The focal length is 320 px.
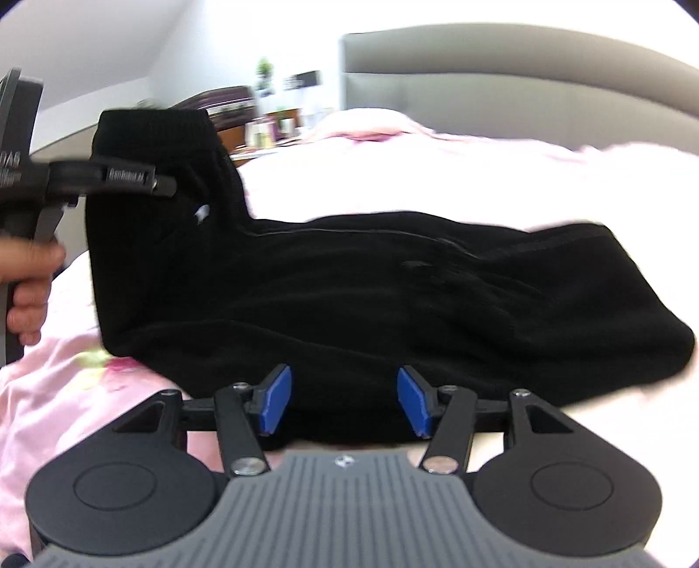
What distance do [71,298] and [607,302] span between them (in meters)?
0.612

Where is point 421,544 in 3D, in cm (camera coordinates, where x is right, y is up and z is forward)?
(1.1, -3.8, 3.6)

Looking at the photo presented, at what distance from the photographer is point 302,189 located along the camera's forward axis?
1.923 ft

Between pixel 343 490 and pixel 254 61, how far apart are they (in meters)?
2.122

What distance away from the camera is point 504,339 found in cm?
20.3

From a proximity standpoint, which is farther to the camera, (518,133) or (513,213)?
(518,133)

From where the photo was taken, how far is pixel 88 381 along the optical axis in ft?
0.729

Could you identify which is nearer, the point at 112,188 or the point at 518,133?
the point at 112,188

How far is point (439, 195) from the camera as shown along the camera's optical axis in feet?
1.597

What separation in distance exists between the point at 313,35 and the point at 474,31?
853mm

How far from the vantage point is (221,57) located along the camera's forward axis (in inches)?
63.55

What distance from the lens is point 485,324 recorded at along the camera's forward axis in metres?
0.213

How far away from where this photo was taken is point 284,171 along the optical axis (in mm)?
672

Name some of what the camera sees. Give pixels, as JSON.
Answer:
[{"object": "lifted waistband", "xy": [153, 144]}]

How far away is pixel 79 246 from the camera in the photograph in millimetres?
1997

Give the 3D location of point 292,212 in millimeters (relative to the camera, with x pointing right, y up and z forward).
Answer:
(-85, 121, 494)

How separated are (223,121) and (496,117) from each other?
1.413 m

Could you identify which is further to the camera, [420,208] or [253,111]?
[253,111]
